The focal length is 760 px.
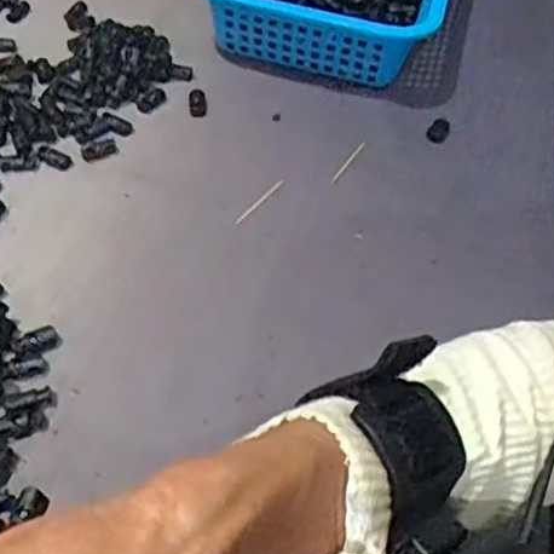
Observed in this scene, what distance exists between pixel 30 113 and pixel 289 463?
1.568 ft

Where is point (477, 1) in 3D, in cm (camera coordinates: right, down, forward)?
(26.1, -35.8, 98.4)

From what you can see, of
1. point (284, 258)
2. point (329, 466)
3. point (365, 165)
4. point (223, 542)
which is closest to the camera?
point (223, 542)

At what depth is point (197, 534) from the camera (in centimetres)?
18.8

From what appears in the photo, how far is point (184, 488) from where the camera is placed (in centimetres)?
19.6

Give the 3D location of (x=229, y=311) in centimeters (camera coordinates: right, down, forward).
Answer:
(-3.2, 2.2, 50.6)

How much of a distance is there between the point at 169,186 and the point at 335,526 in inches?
14.88

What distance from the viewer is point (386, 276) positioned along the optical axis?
1.800 ft

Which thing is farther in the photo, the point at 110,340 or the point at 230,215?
the point at 230,215

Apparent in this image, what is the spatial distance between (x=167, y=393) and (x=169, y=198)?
16.9cm

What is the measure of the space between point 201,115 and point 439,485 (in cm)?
45.1

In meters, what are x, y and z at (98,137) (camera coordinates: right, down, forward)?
(-0.144, -0.113, 0.605)

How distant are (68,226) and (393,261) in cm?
23.6

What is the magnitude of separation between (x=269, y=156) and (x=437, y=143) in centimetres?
15.4

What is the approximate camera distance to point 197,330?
0.494 meters

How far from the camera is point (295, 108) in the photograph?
0.662 meters

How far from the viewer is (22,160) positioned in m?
0.581

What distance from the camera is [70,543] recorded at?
0.175 metres

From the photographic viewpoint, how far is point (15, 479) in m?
0.419

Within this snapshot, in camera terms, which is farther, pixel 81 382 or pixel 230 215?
pixel 230 215

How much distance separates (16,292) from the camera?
50.0 cm

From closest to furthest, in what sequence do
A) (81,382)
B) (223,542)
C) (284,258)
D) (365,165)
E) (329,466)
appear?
1. (223,542)
2. (329,466)
3. (81,382)
4. (284,258)
5. (365,165)

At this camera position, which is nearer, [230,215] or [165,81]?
[230,215]
